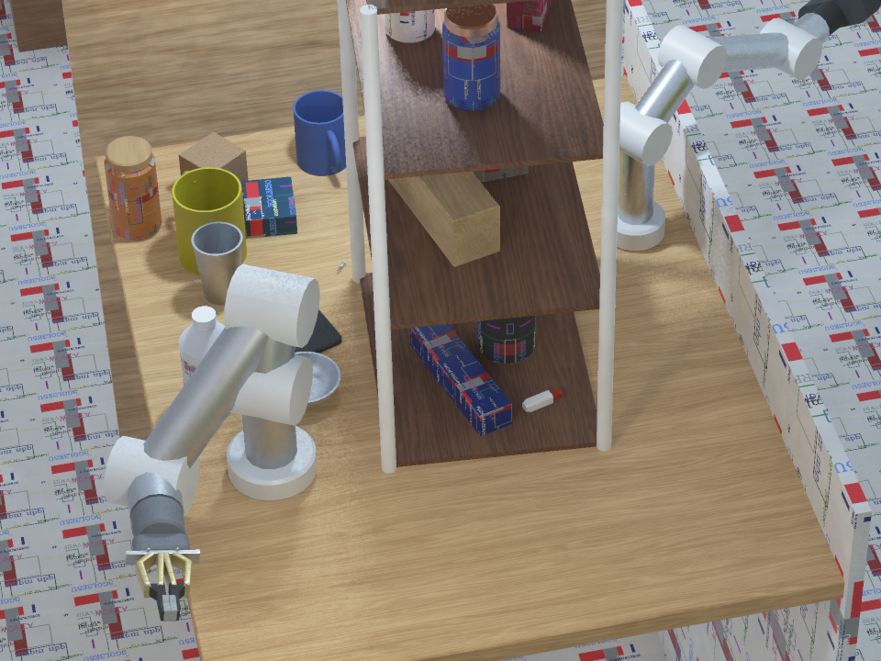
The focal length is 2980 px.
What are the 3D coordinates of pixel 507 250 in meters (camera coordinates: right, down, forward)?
(0.082, -0.098, 3.646)

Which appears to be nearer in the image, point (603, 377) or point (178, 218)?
point (603, 377)

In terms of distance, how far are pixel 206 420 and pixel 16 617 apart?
128.7cm

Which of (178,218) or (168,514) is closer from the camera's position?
(168,514)

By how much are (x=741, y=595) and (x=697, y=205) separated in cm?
64.7

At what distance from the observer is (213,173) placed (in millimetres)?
3977

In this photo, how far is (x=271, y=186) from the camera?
4.067 meters

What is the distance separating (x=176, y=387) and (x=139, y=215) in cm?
29.6

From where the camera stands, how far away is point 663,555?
3598 mm

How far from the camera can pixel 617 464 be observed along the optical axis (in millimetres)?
3711

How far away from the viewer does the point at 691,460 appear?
3715mm

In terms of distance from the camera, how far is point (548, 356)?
3846mm

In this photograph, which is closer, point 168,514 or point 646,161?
point 168,514

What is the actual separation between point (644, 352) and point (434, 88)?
54.5 centimetres

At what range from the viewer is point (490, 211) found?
3592mm

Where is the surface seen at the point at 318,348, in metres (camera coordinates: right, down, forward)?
(-0.158, 0.023, 3.865)

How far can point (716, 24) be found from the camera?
585.2 cm
